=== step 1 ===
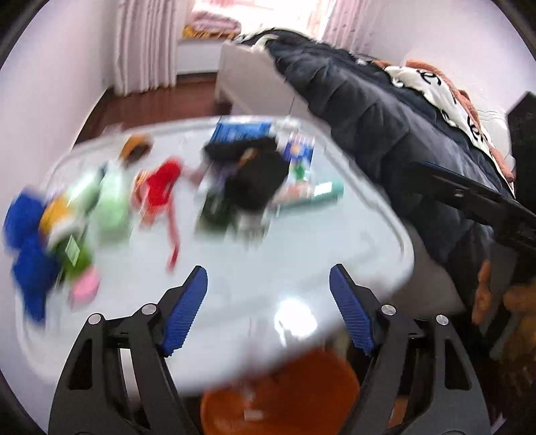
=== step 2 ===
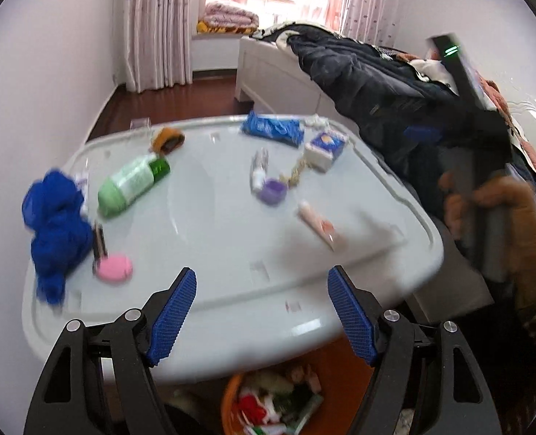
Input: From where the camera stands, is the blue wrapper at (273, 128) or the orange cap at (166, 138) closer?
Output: The orange cap
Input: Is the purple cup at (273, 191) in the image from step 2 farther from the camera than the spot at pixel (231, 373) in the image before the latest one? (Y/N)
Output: Y
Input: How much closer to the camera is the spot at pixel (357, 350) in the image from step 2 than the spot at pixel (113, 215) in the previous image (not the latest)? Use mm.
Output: 122 mm
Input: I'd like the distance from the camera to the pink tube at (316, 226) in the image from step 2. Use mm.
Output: Around 289 mm
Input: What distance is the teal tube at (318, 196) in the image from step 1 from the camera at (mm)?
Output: Around 297 mm
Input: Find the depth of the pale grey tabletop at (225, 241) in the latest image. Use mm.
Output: Around 265 mm
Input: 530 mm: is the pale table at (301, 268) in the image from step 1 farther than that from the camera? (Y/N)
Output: N
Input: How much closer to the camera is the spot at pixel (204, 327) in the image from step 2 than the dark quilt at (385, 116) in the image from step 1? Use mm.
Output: 160 mm
